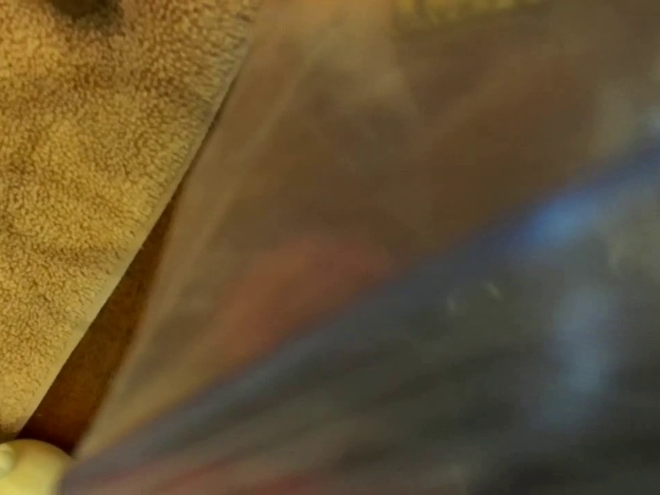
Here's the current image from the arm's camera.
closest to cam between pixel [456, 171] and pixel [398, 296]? pixel [456, 171]
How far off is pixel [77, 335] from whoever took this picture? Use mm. 207
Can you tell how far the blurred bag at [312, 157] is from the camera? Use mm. 157
